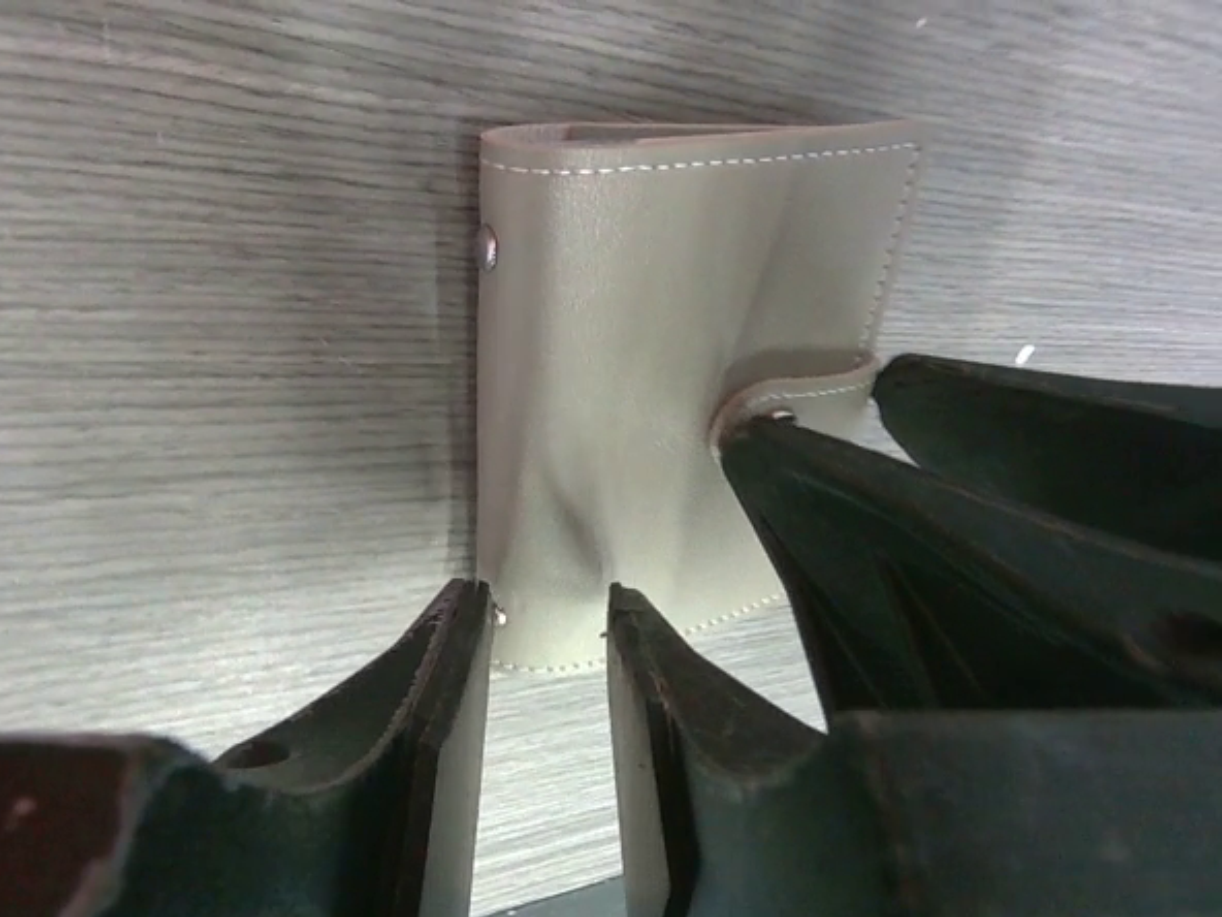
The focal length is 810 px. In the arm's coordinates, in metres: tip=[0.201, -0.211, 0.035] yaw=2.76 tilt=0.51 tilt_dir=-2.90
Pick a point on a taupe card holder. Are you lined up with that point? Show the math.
Taupe card holder: at (682, 279)
Spot straight below the gripper: (532, 581)
Gap right in the image ≈ 0.025 m
Gap up in the image ≈ 0.056 m
Image right, in the arm's axes = (cos(yaw), sin(yaw)) = (cos(2.76), sin(2.76)) = (-0.928, 0.372)
Image up, in the arm's axes = (-sin(yaw), cos(yaw)) = (-0.372, -0.928)
Move = gap right × image right + gap up × image up = 0.025 × (-0.928, 0.372) + 0.056 × (-0.372, -0.928) = (-0.044, -0.043) m
Goal = tip + move = (0.201, -0.211) + (-0.044, -0.043) = (0.157, -0.254) m
Distance to move = √((-0.044)² + (-0.043)²) = 0.062 m
Lined up (within 0.02 m)? 0.062 ≥ 0.02, so no
